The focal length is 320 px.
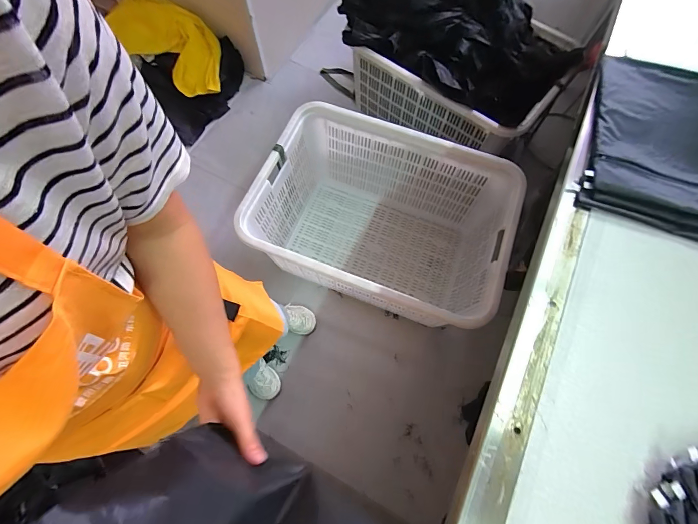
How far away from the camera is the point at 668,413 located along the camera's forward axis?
0.412 meters

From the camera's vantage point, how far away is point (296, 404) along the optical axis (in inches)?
44.84

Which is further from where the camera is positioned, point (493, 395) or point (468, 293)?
point (468, 293)

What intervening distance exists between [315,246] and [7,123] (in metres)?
1.196

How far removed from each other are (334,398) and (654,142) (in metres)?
1.077

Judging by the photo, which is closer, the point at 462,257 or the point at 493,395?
the point at 493,395

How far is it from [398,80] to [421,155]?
33.8 centimetres

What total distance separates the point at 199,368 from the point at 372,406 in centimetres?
87.4

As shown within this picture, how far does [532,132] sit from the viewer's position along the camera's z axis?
1459 millimetres

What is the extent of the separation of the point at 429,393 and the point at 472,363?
181mm

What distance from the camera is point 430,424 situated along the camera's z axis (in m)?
1.102

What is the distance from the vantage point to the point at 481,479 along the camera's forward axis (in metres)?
0.389

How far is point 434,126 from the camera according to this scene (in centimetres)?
131.0

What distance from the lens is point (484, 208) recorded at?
4.179 feet

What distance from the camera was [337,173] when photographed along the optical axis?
1357 millimetres

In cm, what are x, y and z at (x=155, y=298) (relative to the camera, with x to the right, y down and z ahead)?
(-21.2, 4.0, 35.5)

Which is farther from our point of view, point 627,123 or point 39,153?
point 627,123

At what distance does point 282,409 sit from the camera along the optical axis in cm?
113.0

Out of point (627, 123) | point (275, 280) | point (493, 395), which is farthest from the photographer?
point (275, 280)

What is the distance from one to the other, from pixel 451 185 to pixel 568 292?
80.7 cm

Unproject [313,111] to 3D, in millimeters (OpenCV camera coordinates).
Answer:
(-123, -522, 1125)

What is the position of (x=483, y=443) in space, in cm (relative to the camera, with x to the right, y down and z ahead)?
(16.9, 22.7, 40.4)

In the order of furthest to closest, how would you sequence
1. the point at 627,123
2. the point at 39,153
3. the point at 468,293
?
the point at 468,293 → the point at 627,123 → the point at 39,153
